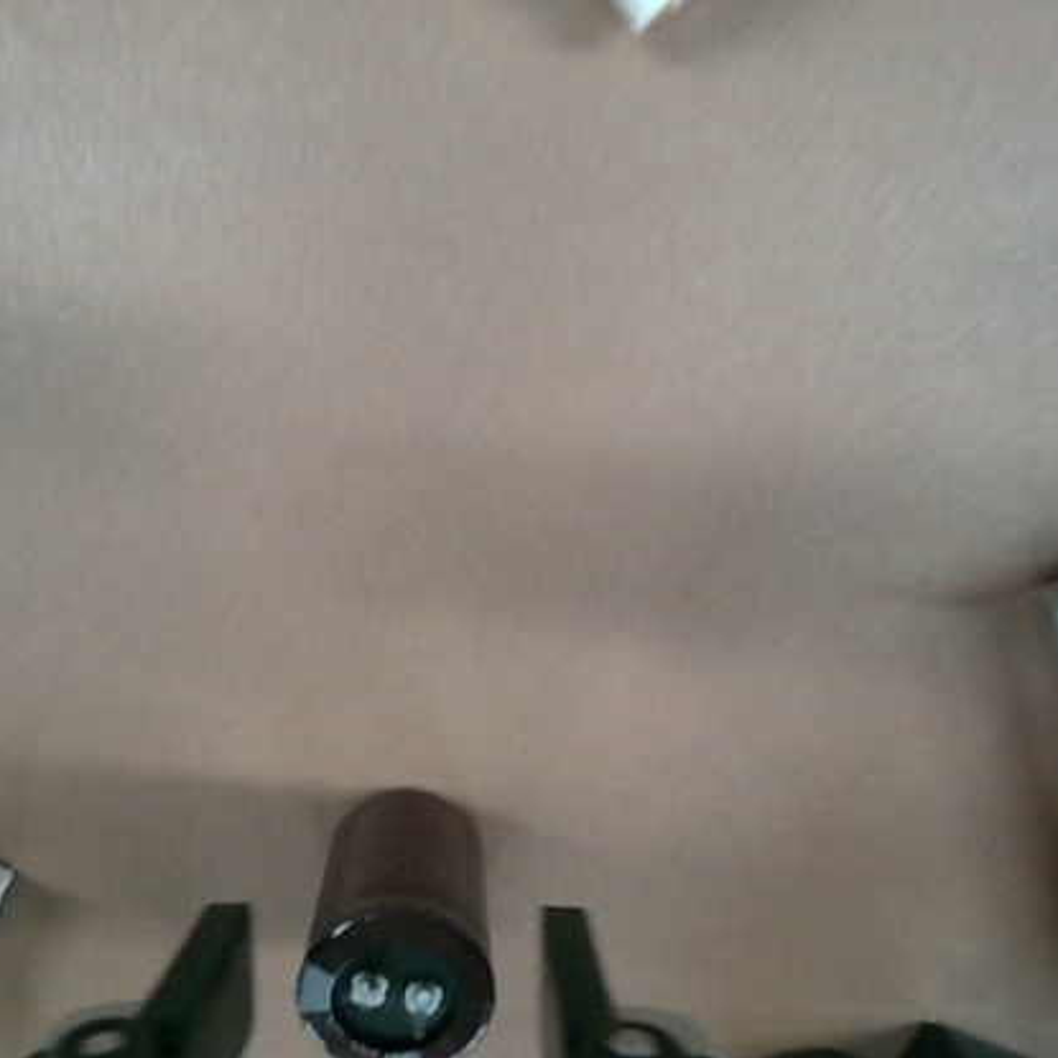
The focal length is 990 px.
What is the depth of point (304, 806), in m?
0.184
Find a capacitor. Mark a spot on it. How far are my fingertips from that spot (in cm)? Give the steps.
Where the fingertips would meet: at (392, 996), depth ≈ 16.4 cm
Capacitor: at (398, 995), depth ≈ 14.7 cm
Ahead = object depth - fingertip depth = 14.7 - 16.4 = -1.7 cm
Right of the fingertips ≈ 0.2 cm
Down from the fingertips ≈ -0.7 cm
Total distance = √(ahead² + right² + down²) = √((-1.7)² + 0.2² + (-0.7)²) = 1.8 cm
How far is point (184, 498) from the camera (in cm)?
16.8
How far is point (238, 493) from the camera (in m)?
0.168
